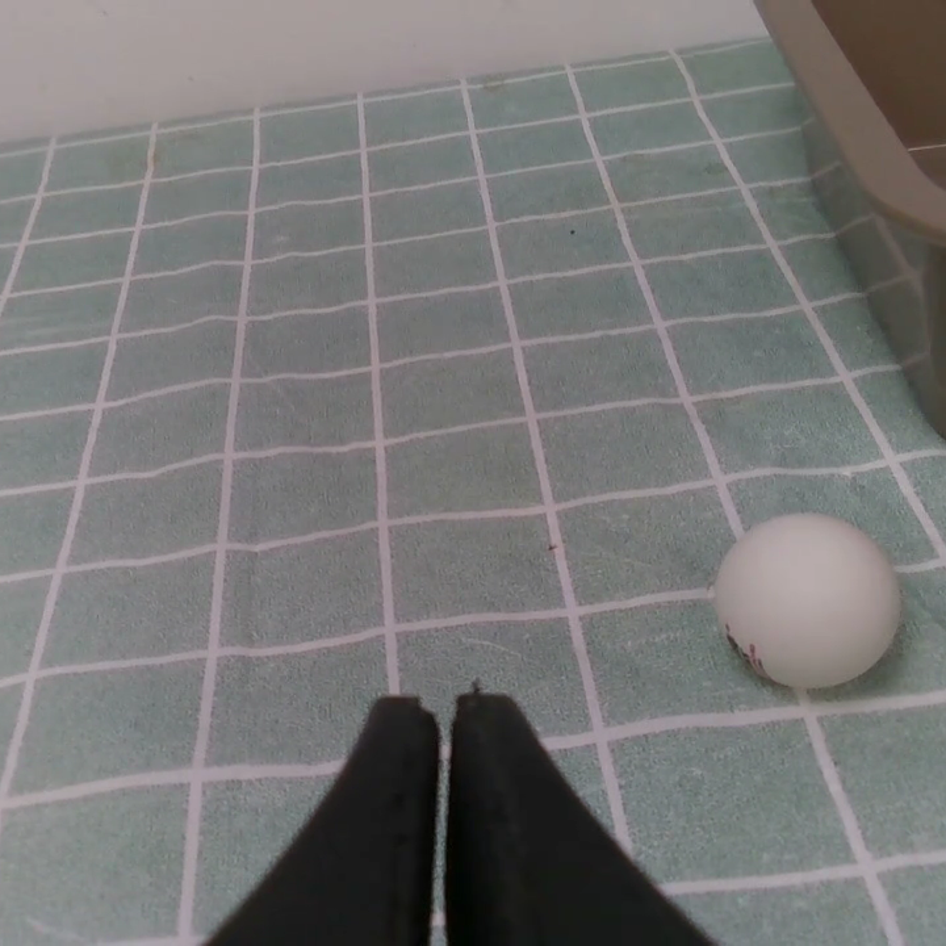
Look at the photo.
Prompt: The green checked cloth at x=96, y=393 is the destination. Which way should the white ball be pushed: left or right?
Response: left

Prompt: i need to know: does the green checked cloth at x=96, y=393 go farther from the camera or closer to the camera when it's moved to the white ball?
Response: closer

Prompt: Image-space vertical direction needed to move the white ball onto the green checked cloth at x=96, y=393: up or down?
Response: up

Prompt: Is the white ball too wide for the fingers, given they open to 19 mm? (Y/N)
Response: Y

